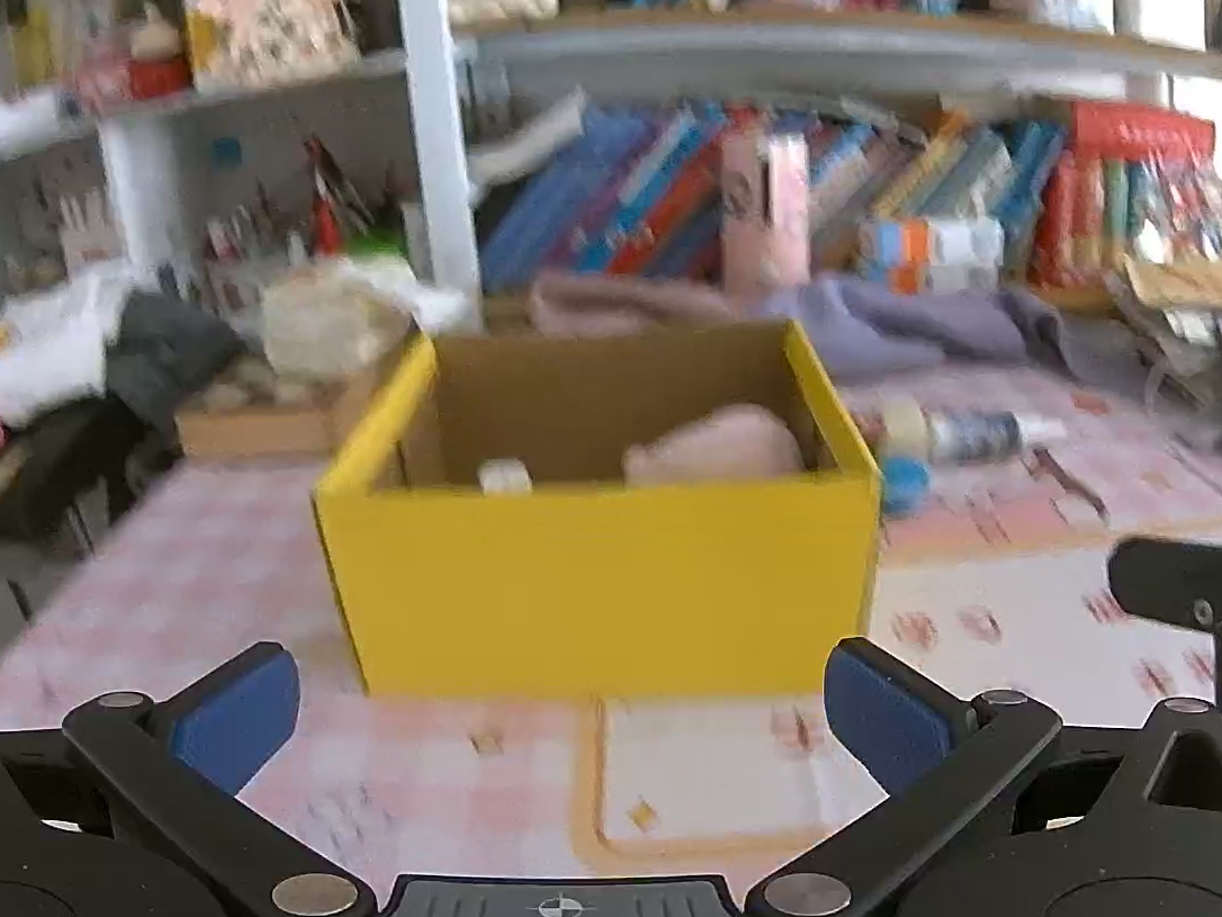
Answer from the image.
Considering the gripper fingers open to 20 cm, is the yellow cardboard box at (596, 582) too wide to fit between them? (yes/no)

Yes.

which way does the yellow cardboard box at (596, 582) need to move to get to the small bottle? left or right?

Right.

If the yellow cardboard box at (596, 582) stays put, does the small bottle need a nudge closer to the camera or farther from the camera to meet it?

Closer.

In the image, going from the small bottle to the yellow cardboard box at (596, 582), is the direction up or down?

Down.

